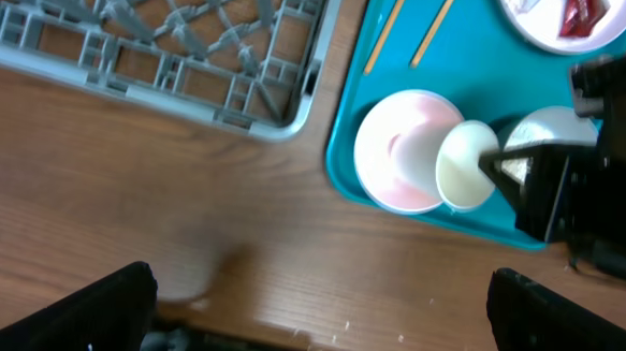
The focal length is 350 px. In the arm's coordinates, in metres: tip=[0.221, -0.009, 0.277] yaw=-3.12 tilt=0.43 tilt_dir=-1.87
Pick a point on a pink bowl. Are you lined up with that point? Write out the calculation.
Pink bowl: pixel (413, 107)
Where the gripper would land: (284, 177)
Gap right in the image ≈ 0.128 m
Gap up in the image ≈ 0.074 m
Image right, in the arm's axes = (cos(yaw), sin(yaw)) = (cos(-3.12), sin(-3.12)) = (-1.000, -0.022)
Image up, in the arm's axes = (-sin(yaw), cos(yaw)) = (0.022, -1.000)
Move = gap right × image right + gap up × image up = 0.128 × (-1.000, -0.022) + 0.074 × (0.022, -1.000) = (-0.126, -0.077) m
Goal = tip + move = (0.221, -0.009) + (-0.126, -0.077) = (0.095, -0.086) m
Distance to move = √((-0.126)² + (-0.077)²) = 0.148 m
Lined up (within 0.02 m)? 0.148 ≥ 0.02, so no
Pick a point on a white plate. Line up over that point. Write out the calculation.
White plate: pixel (538, 23)
Where the gripper would land: (284, 177)
Gap right in the image ≈ 0.284 m
Gap up in the image ≈ 0.177 m
Image right, in the arm's axes = (cos(yaw), sin(yaw)) = (cos(-3.12), sin(-3.12)) = (-1.000, -0.022)
Image up, in the arm's axes = (-sin(yaw), cos(yaw)) = (0.022, -1.000)
Move = gap right × image right + gap up × image up = 0.284 × (-1.000, -0.022) + 0.177 × (0.022, -1.000) = (-0.280, -0.183) m
Goal = tip + move = (0.221, -0.009) + (-0.280, -0.183) = (-0.059, -0.192) m
Distance to move = √((-0.280)² + (-0.183)²) = 0.334 m
Lined up before the move (within 0.02 m)? 0.334 ≥ 0.02, so no
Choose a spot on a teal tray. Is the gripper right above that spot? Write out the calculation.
Teal tray: pixel (499, 77)
Where the gripper would land: (284, 177)
Gap right in the image ≈ 0.245 m
Gap up in the image ≈ 0.115 m
Image right, in the arm's axes = (cos(yaw), sin(yaw)) = (cos(-3.12), sin(-3.12)) = (-1.000, -0.022)
Image up, in the arm's axes = (-sin(yaw), cos(yaw)) = (0.022, -1.000)
Move = gap right × image right + gap up × image up = 0.245 × (-1.000, -0.022) + 0.115 × (0.022, -1.000) = (-0.242, -0.120) m
Goal = tip + move = (0.221, -0.009) + (-0.242, -0.120) = (-0.021, -0.129) m
Distance to move = √((-0.242)² + (-0.120)²) = 0.270 m
Lined up (within 0.02 m)? 0.270 ≥ 0.02, so no
